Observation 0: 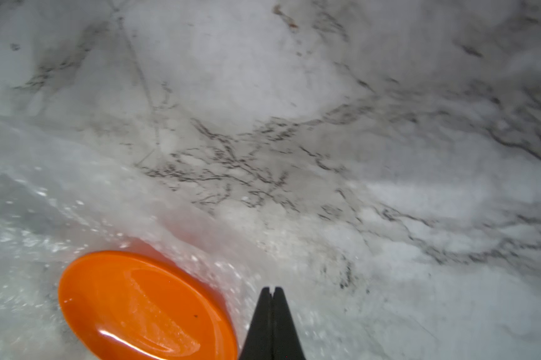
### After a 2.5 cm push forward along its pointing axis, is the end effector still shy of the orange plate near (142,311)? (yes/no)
yes

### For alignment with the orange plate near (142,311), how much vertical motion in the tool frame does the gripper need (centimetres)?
10.4 cm down

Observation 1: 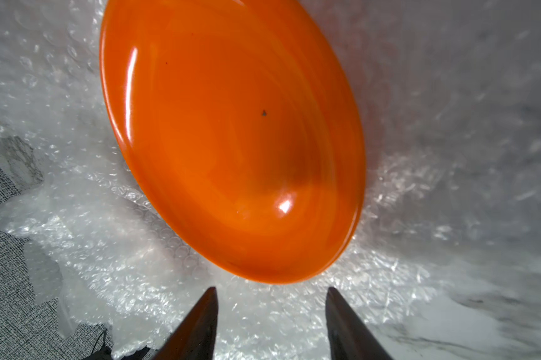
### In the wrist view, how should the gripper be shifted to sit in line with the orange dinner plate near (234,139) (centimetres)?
2.0 cm to the left, then 5.9 cm up

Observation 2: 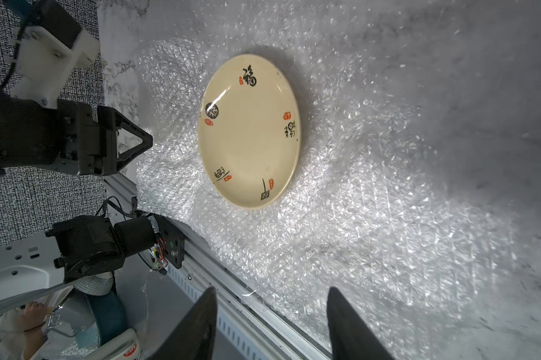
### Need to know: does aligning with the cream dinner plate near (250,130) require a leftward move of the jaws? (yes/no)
yes

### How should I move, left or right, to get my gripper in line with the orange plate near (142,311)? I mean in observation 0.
left

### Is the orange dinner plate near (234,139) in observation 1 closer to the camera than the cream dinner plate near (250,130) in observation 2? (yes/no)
yes

